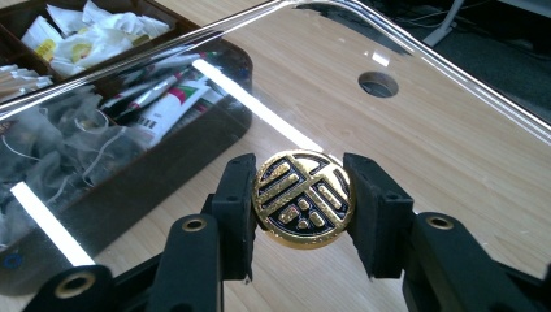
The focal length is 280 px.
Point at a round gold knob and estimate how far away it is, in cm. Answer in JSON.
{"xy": [303, 198], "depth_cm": 8.9}
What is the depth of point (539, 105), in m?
1.327
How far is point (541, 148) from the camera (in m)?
0.299
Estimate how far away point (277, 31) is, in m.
0.403
